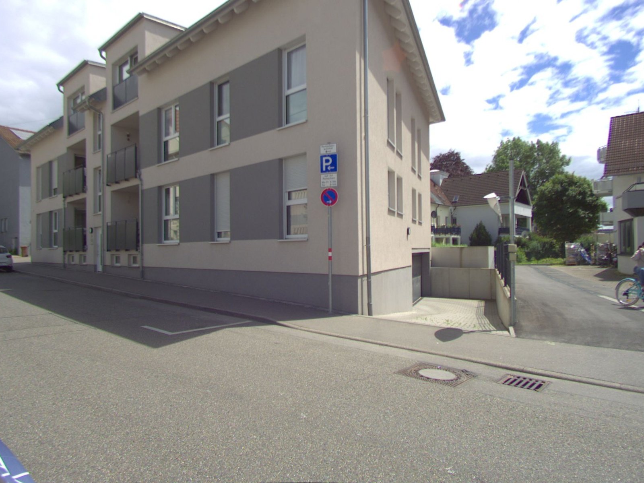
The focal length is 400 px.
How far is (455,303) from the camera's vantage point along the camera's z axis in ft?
59.5

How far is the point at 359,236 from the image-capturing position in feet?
29.5

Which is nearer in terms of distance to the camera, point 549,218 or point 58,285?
point 58,285

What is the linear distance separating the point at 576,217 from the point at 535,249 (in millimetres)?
5350

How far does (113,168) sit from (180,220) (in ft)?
19.6

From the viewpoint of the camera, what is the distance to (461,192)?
5517cm

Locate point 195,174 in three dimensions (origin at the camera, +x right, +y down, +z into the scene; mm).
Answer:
(-4215, -2156, 13200)

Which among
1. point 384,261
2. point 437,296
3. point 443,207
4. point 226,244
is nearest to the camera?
point 384,261

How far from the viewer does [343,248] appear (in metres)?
9.23

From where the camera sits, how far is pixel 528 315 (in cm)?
806

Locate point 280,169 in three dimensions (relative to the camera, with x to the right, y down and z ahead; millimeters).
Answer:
(-1113, -1874, 10692)

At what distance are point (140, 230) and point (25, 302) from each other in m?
5.12

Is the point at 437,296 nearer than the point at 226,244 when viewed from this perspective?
No

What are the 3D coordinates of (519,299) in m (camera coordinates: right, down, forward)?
(3.68, 1.05, 7.64)

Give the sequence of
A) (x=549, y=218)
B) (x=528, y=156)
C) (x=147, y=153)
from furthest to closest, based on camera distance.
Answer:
1. (x=528, y=156)
2. (x=549, y=218)
3. (x=147, y=153)

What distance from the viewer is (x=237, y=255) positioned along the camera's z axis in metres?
11.7

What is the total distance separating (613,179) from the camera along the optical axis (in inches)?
1361

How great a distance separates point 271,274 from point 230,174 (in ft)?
11.0

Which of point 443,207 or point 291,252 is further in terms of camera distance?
point 443,207

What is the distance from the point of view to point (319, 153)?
9.54 meters

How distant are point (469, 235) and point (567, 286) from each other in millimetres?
39629

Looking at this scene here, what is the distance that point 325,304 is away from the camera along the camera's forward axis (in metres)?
9.53

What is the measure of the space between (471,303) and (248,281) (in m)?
10.9
